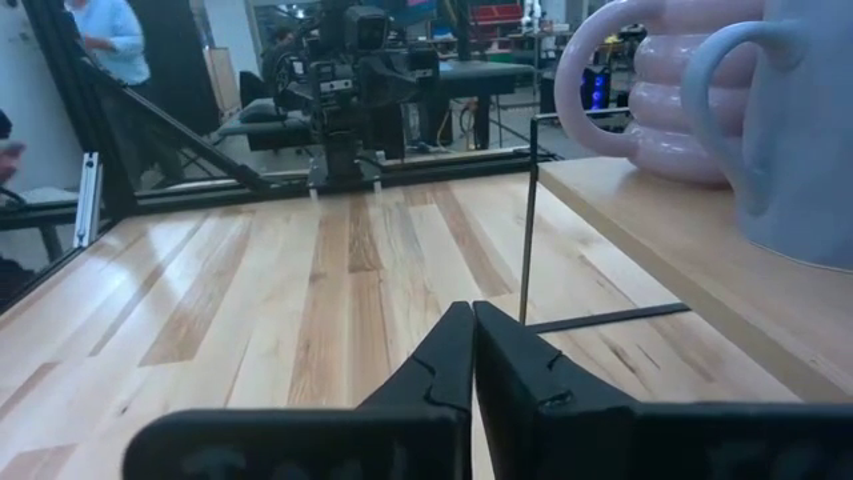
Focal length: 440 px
* **the handle at (617,148) in-plane TCP correction:** Right: 10.0 cm and up: 1.8 cm
* **L/R offset from the jaws to the lilac mug:** Right: 11.8 cm
* **Aim at the lilac mug image vertical direction:** Up
* **end effector advance needed to reach the handle at (617,148):** 16.2 cm
